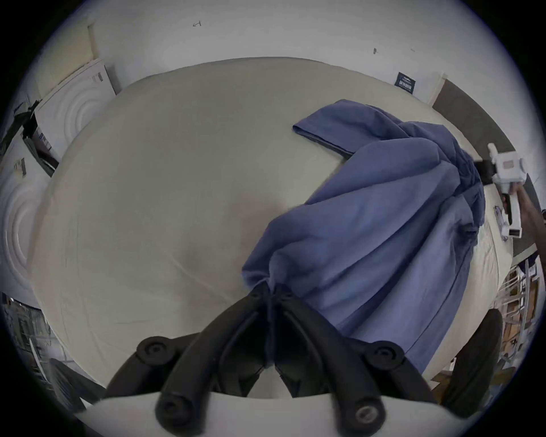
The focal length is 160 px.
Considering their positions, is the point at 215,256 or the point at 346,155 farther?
the point at 346,155

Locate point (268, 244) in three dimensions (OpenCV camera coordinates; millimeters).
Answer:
(-4, 20, 128)

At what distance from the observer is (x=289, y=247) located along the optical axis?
0.410 feet

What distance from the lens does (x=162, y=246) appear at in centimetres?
12.1

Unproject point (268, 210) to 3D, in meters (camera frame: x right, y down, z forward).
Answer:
(-0.004, -0.008, 0.141)

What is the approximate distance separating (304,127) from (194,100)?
24.7 centimetres

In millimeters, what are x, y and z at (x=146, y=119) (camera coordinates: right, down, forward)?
(-265, -209, 223)

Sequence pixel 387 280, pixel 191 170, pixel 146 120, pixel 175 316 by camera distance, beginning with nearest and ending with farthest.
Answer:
pixel 175 316 < pixel 387 280 < pixel 191 170 < pixel 146 120

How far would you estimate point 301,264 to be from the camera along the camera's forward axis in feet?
0.41

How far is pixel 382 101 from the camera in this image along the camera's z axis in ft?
1.07

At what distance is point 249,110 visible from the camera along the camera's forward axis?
0.711ft

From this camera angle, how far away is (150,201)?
0.14 m

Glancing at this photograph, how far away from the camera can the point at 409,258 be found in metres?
0.13

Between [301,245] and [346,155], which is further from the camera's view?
[346,155]

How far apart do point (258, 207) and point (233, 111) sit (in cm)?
18.5

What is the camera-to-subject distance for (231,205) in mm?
141

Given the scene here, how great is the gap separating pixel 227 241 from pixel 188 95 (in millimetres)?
360

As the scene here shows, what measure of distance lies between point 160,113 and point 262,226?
0.33 m

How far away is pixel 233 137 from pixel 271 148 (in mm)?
52

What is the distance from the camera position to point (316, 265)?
125mm

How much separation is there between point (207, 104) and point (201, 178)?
189mm

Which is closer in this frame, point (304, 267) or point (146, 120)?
point (304, 267)

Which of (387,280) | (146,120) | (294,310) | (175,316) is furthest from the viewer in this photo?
(146,120)
